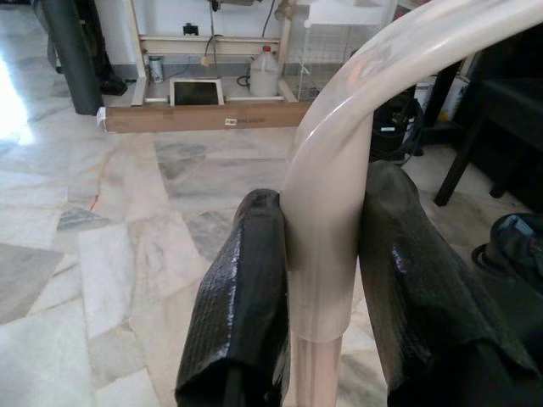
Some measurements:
Operator: What distance separates the curved loop handle @ <339, 152> from the camera in inches?
Robot: 3
Operator: From where this photo was taken, how far away is the spot at <11, 285> in inches?
Robot: 35
Operator: Depth to the spot at <157, 279>, please. Answer in inches.
Robot: 36
